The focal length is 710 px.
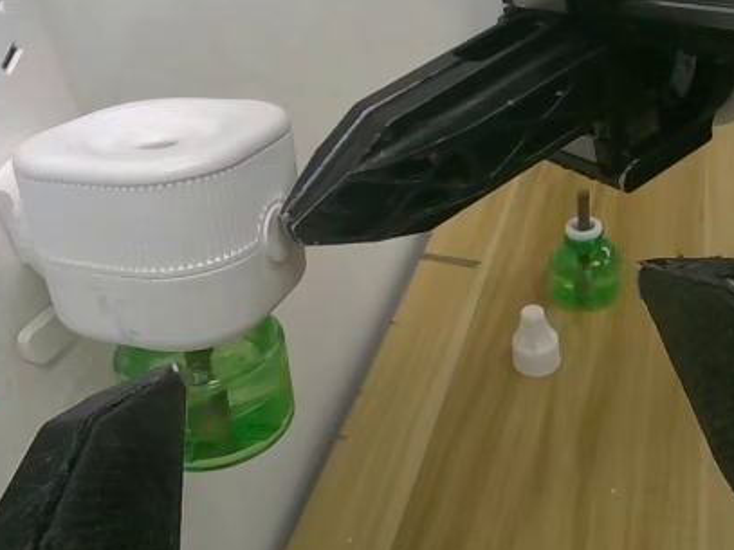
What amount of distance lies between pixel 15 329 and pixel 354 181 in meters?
0.101

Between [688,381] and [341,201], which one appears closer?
[688,381]

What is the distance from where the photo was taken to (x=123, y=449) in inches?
3.18

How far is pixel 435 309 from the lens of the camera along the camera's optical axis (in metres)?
0.484

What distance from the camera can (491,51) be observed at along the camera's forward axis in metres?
0.153

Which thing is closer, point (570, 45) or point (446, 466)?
point (570, 45)

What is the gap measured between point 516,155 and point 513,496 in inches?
10.66

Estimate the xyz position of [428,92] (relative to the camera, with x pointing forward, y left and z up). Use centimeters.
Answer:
(14.3, -1.2, 3.6)

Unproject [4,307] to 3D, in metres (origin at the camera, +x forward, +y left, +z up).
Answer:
(0.174, 0.090, -0.008)

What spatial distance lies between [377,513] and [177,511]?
297 millimetres

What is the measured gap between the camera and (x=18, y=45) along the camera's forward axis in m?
0.176

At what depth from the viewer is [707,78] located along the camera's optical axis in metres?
0.158

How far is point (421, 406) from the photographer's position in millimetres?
426

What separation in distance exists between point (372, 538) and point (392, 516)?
0.016 metres

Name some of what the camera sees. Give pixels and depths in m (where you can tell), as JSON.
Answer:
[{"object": "green bottle", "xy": [219, 399]}, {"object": "small white cap", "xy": [538, 341], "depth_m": 0.434}]

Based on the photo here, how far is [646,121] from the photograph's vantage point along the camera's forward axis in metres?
0.162

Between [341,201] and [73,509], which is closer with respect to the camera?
[73,509]

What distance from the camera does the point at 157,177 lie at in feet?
0.433
